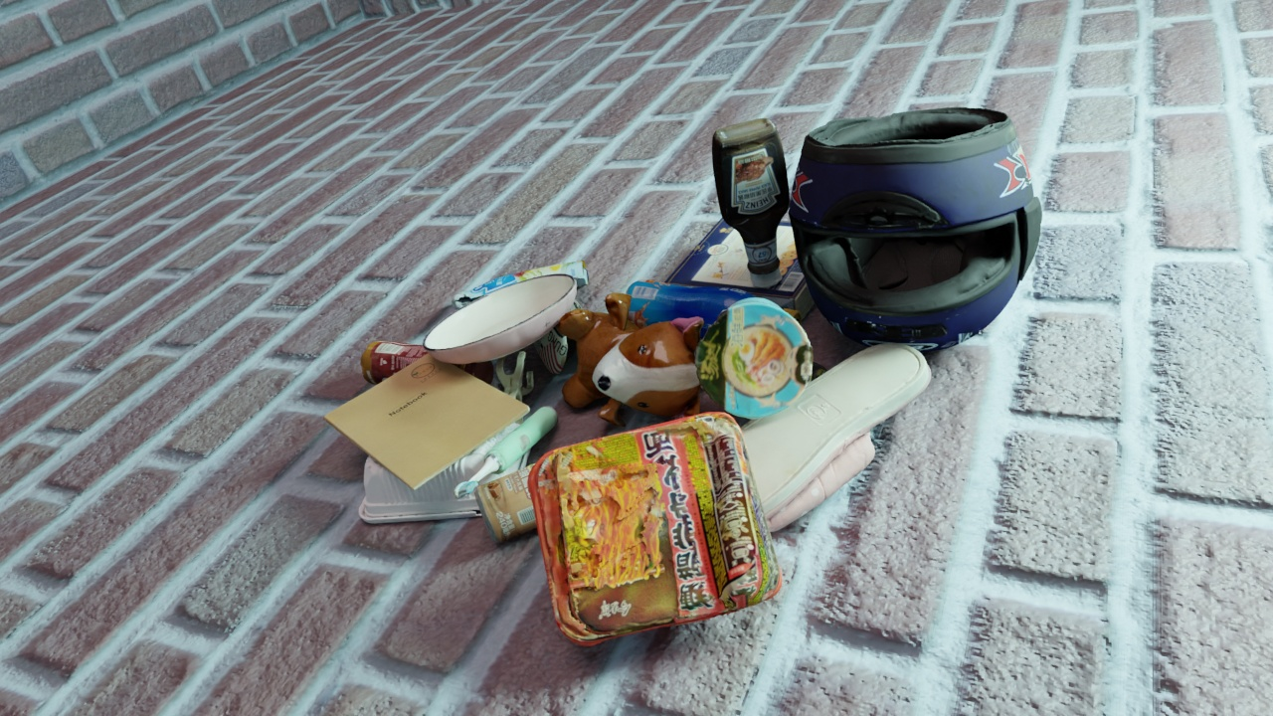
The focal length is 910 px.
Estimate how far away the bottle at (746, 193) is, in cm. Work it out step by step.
Edges: (742, 122), (767, 287)
True size ~ 18.9 cm
Size in pixels = sqrt((767 - 742)**2 + (287 - 122)**2) = 167 px
Depth = focal length * true size / size in pixels = 910 * 18.9 / 167 = 103.0 cm
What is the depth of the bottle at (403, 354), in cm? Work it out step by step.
Edges: (360, 365), (491, 363)
True size ~ 16.2 cm
Size in pixels = sqrt((491 - 360)**2 + (365 - 363)**2) = 131 px
Depth = focal length * true size / size in pixels = 910 * 16.2 / 131 = 112.5 cm
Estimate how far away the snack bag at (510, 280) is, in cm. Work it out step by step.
Edges: (454, 296), (587, 273)
True size ~ 18.6 cm
Size in pixels = sqrt((587 - 454)**2 + (296 - 273)**2) = 135 px
Depth = focal length * true size / size in pixels = 910 * 18.6 / 135 = 125.4 cm
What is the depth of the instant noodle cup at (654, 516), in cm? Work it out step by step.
Edges: (541, 554), (760, 503)
True size ~ 18.8 cm
Size in pixels = sqrt((760 - 541)**2 + (554 - 503)**2) = 225 px
Depth = focal length * true size / size in pixels = 910 * 18.8 / 225 = 76.0 cm
